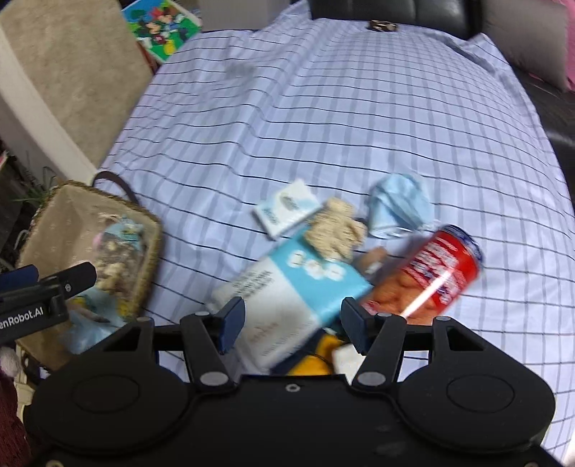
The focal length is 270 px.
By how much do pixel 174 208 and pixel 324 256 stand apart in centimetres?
22.5

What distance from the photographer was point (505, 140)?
341 mm

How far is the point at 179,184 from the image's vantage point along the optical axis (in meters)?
0.37

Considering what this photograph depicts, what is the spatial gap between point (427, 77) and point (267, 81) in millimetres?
334

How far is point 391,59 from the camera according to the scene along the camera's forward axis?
48.0 cm

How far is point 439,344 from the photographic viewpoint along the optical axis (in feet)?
0.24

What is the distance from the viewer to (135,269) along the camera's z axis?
259 mm

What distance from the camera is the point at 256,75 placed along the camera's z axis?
1.383 ft

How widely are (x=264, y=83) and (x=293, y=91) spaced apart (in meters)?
0.07

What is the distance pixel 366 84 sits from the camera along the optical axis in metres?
0.44

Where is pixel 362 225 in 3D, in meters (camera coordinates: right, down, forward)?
(0.082, -0.015, 0.309)

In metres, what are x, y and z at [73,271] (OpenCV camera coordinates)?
(-0.138, 0.021, 0.127)

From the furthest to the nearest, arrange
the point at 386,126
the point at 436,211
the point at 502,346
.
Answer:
the point at 386,126
the point at 436,211
the point at 502,346

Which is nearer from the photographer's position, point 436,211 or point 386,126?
point 436,211

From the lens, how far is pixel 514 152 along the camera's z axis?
326mm

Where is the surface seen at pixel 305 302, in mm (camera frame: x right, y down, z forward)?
(13, 63, 258)

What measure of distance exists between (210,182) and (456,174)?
1.151 feet

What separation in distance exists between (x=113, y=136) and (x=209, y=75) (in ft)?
0.95

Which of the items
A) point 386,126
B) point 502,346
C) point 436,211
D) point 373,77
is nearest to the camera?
point 502,346

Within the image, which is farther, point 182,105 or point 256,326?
point 182,105

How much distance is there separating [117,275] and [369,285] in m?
0.26

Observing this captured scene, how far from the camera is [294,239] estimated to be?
29.4cm
